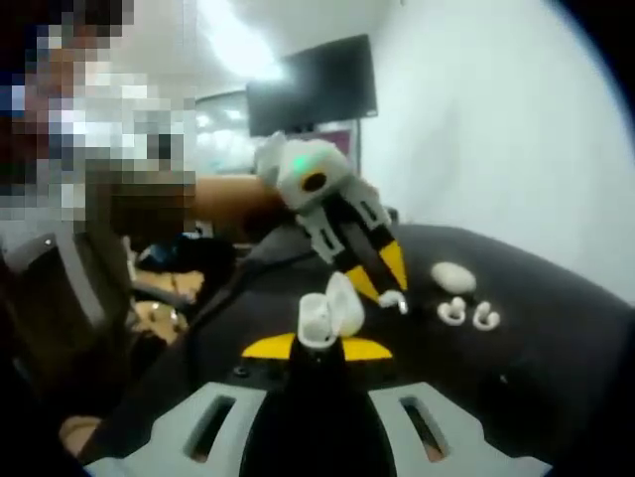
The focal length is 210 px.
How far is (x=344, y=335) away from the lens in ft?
0.372

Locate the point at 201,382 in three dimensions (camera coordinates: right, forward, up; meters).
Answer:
(-0.070, 0.090, -0.085)

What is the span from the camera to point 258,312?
176mm

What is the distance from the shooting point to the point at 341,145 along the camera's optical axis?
0.732 meters

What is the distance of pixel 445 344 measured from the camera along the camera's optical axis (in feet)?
0.404

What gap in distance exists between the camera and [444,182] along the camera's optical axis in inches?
30.62

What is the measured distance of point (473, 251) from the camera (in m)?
0.372

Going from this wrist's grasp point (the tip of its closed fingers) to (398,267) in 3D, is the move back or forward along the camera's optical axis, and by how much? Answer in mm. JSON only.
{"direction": "forward", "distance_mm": 61}

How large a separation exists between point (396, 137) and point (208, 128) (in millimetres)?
2303

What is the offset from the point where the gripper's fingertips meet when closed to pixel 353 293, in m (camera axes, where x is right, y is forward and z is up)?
(0.011, 0.001, 0.021)

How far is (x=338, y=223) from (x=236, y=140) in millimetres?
2588

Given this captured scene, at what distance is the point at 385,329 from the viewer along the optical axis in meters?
0.152

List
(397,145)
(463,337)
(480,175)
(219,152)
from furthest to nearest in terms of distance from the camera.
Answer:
(219,152) > (397,145) > (480,175) > (463,337)

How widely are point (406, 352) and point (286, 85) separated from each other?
971mm

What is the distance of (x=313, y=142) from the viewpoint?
0.177 metres

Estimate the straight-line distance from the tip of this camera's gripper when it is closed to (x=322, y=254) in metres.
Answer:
0.098

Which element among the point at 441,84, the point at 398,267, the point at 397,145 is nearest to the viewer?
the point at 398,267

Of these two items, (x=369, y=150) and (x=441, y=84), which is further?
(x=369, y=150)

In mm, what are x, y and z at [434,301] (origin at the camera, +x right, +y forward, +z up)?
(120, 190, -65)

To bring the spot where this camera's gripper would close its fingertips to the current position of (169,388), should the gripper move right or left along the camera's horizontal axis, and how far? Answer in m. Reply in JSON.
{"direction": "left", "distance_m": 0.100}

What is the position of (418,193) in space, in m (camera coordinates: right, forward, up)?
(0.535, 1.029, 0.246)

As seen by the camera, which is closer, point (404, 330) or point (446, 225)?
point (404, 330)

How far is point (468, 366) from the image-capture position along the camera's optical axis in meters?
0.095

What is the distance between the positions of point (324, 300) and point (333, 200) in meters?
0.122

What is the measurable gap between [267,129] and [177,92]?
8.471 feet

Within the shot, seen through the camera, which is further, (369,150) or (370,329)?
(369,150)

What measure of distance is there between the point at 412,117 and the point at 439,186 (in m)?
0.462
